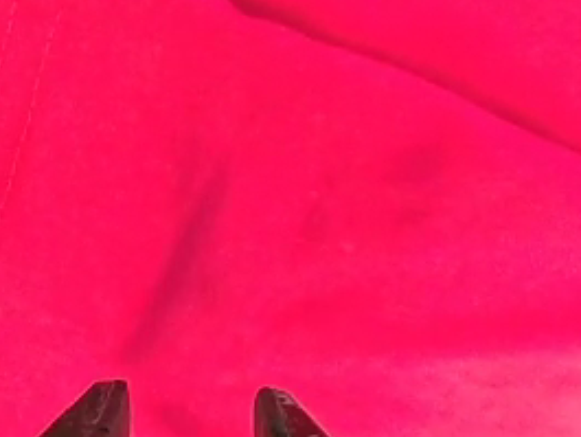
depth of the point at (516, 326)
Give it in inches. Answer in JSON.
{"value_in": 6.2}
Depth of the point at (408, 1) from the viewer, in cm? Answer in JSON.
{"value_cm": 14.6}
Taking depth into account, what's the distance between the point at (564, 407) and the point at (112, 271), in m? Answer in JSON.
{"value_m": 0.088}
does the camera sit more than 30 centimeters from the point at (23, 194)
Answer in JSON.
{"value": false}
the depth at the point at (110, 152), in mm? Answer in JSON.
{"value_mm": 146}
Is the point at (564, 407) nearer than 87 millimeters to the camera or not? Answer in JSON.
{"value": false}
